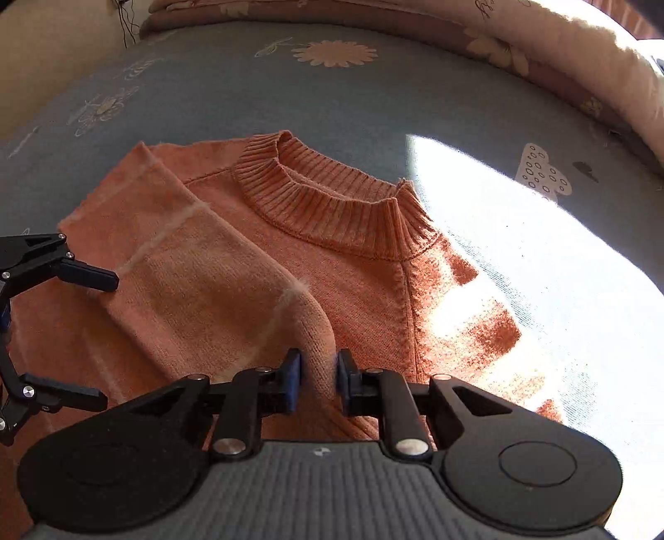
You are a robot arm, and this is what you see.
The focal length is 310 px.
- Compute the depth of the point at (220, 165) in camera coordinates.
- The depth is 0.28 meters.
- Compute the depth of the point at (103, 507) in camera coordinates.
- The depth is 0.03 meters.
- Compute the depth of the point at (429, 40) in camera coordinates.
- The depth is 0.45 meters.
- Compute the depth of the point at (423, 210) in camera coordinates.
- The depth is 0.22 meters.
- Compute the depth of the point at (528, 390) in camera coordinates.
- The depth is 0.16 meters.
- Compute the depth of the point at (129, 128) in camera coordinates.
- The depth is 0.37 meters.
- Depth of the point at (377, 168) from the viewer?
- Close to 0.27 meters.
